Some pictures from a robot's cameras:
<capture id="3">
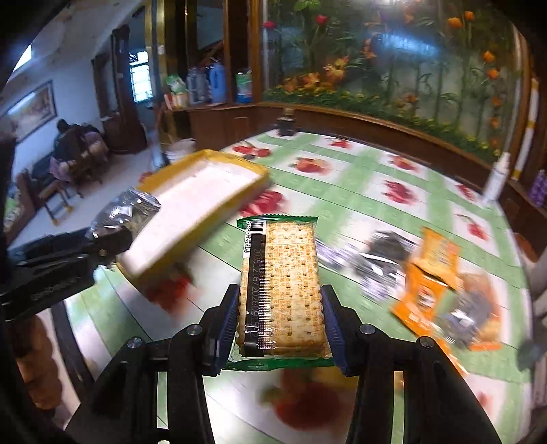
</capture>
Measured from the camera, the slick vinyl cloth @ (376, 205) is 0.36 m away.
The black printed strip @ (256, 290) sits 0.11 m from the camera.
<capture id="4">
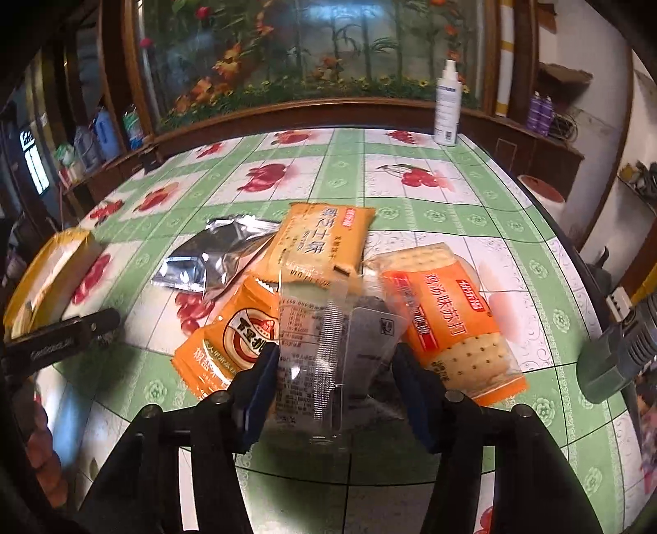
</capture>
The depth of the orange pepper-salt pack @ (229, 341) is 0.13 m.
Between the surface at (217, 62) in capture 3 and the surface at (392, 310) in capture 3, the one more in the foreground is the surface at (392, 310) in capture 3.
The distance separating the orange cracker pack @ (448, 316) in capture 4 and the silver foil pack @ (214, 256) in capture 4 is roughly 0.17 m.
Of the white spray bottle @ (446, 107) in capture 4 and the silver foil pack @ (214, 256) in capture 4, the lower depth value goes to the silver foil pack.
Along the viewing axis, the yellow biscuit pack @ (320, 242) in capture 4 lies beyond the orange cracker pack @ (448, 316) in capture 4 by 0.05 m.
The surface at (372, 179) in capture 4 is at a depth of 0.29 m.
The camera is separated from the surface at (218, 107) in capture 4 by 0.94 m.
